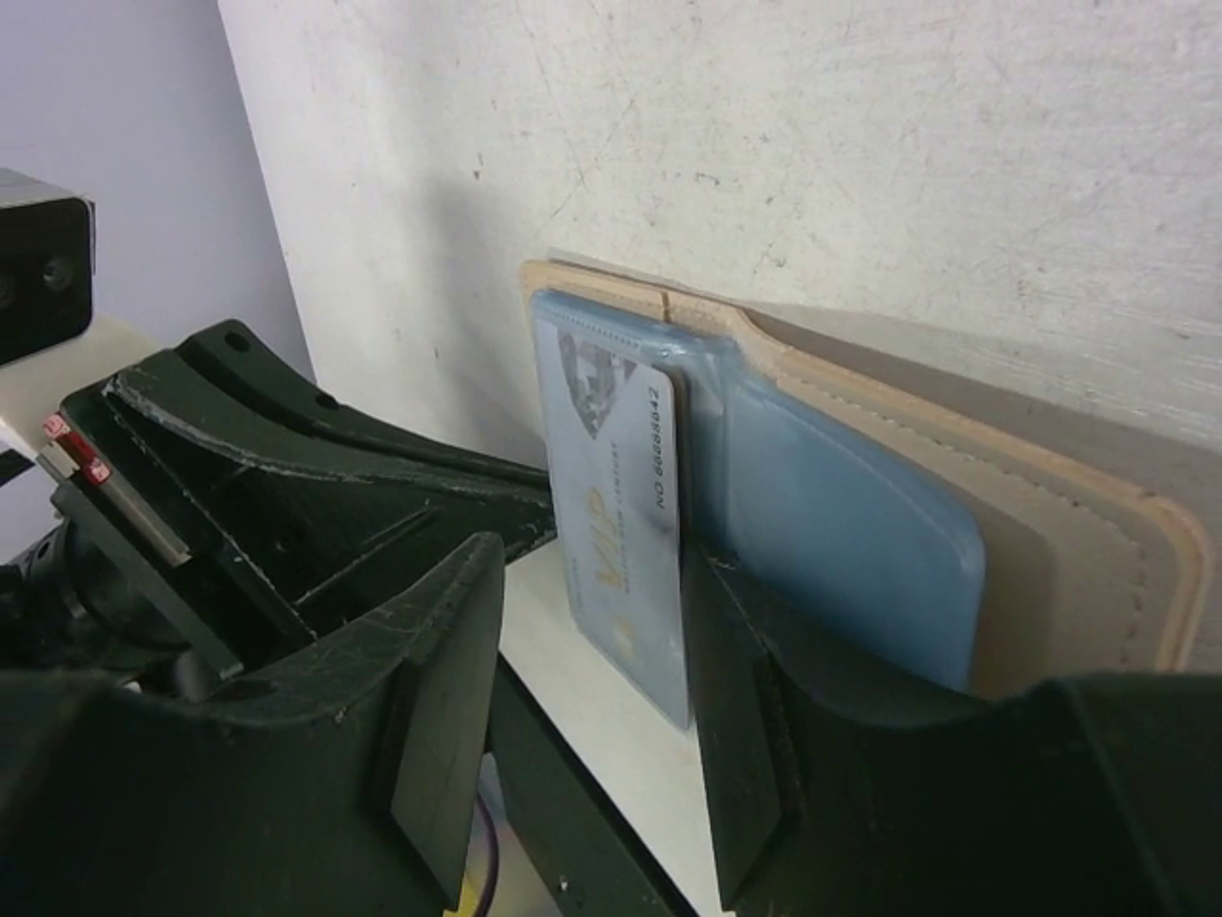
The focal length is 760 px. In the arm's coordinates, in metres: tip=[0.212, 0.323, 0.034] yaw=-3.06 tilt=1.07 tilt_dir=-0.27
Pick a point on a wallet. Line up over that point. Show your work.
Wallet: at (1096, 568)
Going straight down, the gripper lands at: (647, 530)
Offset right in the image ≈ 0.072 m
Offset up in the image ≈ 0.036 m (measured in the arm's xy plane; from this camera angle, the point appears below the landing spot)
Image right, in the arm's axes = (cos(yaw), sin(yaw)) = (cos(-3.06), sin(-3.06)) = (-0.997, -0.082)
Image up, in the arm's axes = (-sin(yaw), cos(yaw)) = (0.082, -0.997)
Move = offset right * image right + offset up * image up = 0.072 * (-0.997, -0.082) + 0.036 * (0.082, -0.997) = (-0.069, -0.042) m
New position = tip + move = (0.212, 0.323) + (-0.069, -0.042) = (0.143, 0.281) m
Length of the move = sqrt((-0.069)^2 + (-0.042)^2) = 0.081 m
Lined up before the move (within 0.02 m)? 0.081 >= 0.02, so no
